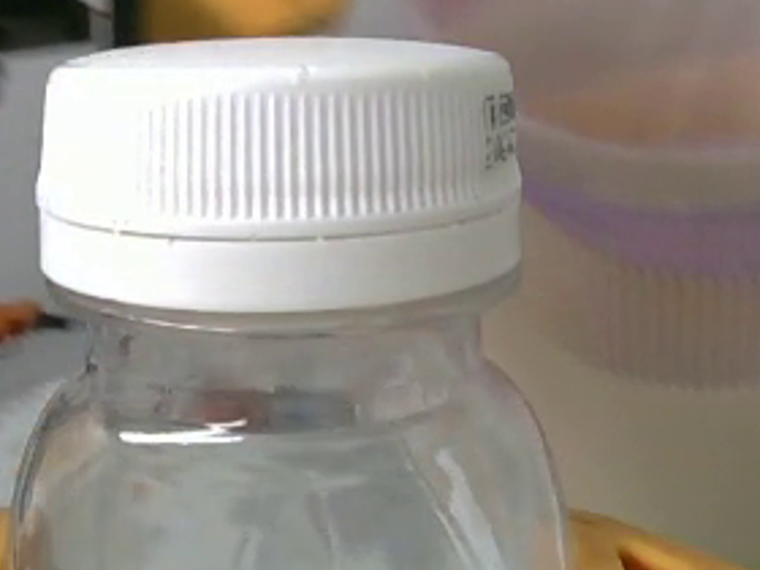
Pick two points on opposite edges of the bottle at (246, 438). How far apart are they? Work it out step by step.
Actual size ≈ 4.0 cm
Opposite edges: (33, 438), (541, 438)
Size in the image = 541 − 33 = 508 px
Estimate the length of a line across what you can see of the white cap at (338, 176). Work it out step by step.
Actual size ≈ 3.8 cm
Opposite edges: (39, 176), (519, 176)
Size in the image = 519 − 39 = 480 px
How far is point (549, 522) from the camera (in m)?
0.08
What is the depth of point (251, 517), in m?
0.07
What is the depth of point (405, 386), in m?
0.08
